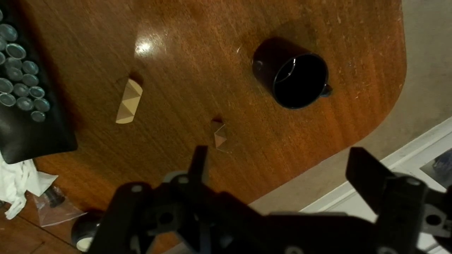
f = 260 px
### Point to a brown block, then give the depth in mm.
(x=220, y=137), 459 mm

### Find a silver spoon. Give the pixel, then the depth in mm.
Not in this picture.

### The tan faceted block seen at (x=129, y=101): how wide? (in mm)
About 23 mm.

